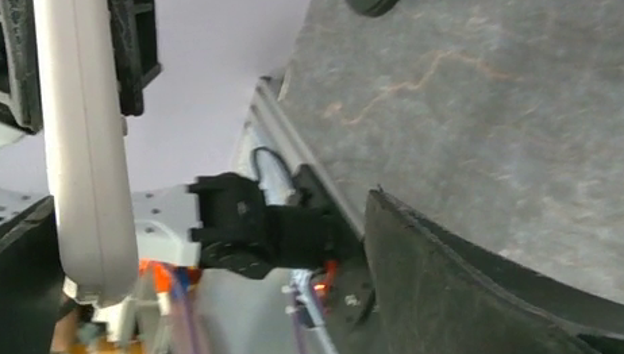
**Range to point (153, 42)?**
8.1 inches.

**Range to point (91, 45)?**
4.7 inches.

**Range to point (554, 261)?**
14.7 inches.

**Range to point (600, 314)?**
3.2 inches.

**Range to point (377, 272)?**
5.8 inches.

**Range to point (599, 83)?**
14.0 inches.

